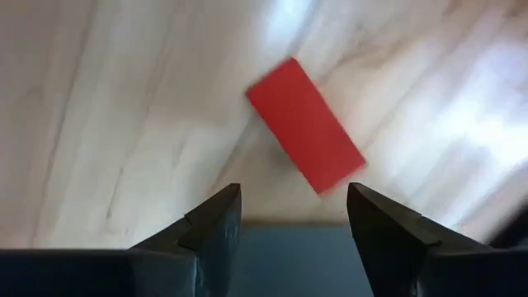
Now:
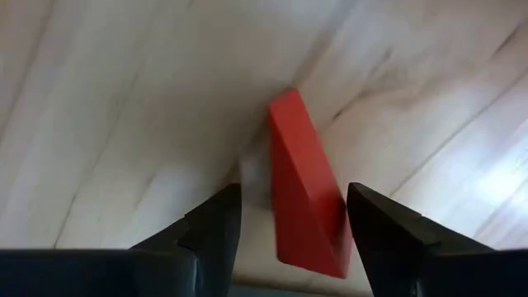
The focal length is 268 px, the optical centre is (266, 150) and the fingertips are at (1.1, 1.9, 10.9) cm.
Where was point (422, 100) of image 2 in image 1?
[390, 60]
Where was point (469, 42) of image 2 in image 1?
[425, 6]
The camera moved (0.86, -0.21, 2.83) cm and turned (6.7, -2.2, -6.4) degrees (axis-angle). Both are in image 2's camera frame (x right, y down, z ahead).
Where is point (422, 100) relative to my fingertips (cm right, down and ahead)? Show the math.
Same point in image 1: (390, 60)
Lens distortion: small
Corrected for the turn = (390, 60) rotated by (-6.7, 2.2, 6.4) degrees = (406, 107)
Parallax in x = 406 - 422 = -16 px
Pixels from centre = 406 - 266 = 140 px
Depth = (focal length × move right - pixels from centre × move ahead) / parallax = (268 × 0.86 - 140 × 2.83) / (-16) = (230.48 - 396.2) / (-16) = -165.72 / (-16) = 10.4 cm
Right of the camera = (x - centre x) × depth / focal length = (422 - 266) × 10.4 / 268 = 6.1 cm
Down from the camera = (y - centre y) × depth / focal length = (100 - 150) × 10.4 / 268 = -1.9 cm
From the fingertips = (right, down, depth) - fingertips = (6.1, -1.9, 10.4) - (1.1, 1.9, 10.9) = (5.0, -3.8, -0.5) cm
Would closing now pinch that exact spot? no
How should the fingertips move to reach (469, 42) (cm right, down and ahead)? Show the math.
Same point in image 1: (425, 6)
Lens distortion: small
Corrected for the turn = (425, 6) rotated by (-6.7, 2.2, 6.4) degrees = (444, 59)
Parallax in x = 444 - 469 = -25 px
Pixels from centre = 444 - 266 = 178 px
Depth = (focal length × move right - pixels from centre × move ahead) / parallax = (268 × 0.86 - 178 × 2.83) / (-25) = (230.48 - 503.74) / (-25) = -273.26 / (-25) = 10.9 cm
Right of the camera ≈ 8.4 cm
Down from the camera ≈ -4.5 cm
From the fingertips = (right, down, depth) - fingertips = (8.4, -4.5, 10.9) - (1.1, 1.9, 10.9) = (7.3, -6.4, 0.0) cm
Would closing now pinch that exact spot? no
